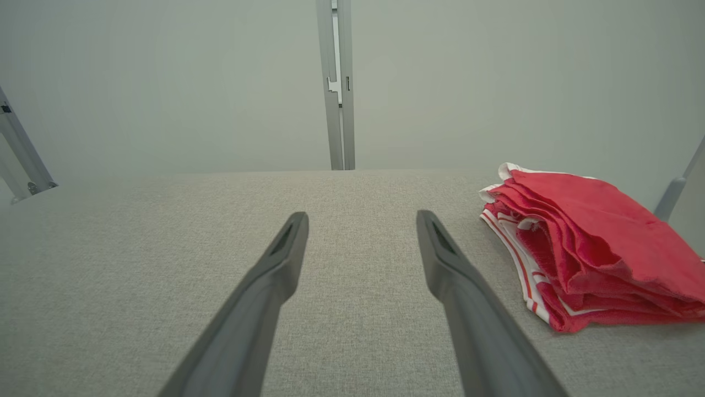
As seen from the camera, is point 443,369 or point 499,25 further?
point 499,25

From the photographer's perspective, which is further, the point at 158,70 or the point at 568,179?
the point at 158,70

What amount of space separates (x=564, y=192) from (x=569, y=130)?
664 mm

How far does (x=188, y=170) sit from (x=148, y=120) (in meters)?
0.179

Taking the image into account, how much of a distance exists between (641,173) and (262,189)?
3.589 feet

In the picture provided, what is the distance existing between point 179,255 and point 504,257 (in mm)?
357

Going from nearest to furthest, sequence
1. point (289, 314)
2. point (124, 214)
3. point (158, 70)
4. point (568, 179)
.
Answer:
point (289, 314) < point (568, 179) < point (124, 214) < point (158, 70)

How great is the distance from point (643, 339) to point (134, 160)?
115.2cm

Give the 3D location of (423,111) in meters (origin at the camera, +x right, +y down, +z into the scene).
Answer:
(0.197, -0.235, 0.748)

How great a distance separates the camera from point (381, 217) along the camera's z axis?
0.352m

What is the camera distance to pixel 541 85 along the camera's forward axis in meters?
0.701

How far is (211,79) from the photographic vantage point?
72.8 centimetres

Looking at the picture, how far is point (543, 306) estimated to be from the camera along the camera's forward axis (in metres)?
0.227

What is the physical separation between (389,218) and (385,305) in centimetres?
13.2

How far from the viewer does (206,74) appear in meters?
0.723

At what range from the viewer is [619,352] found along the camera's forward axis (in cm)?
19.8

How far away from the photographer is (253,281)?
7.6 cm

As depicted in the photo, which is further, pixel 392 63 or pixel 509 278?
pixel 392 63

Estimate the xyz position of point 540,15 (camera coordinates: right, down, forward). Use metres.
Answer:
(0.452, -0.435, 0.628)

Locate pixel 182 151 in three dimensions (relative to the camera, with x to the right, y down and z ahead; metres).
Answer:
(-0.524, -0.140, 0.829)

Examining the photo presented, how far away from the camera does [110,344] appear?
0.713 feet

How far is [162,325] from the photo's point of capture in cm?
23.1

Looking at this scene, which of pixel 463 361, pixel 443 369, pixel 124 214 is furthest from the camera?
pixel 124 214
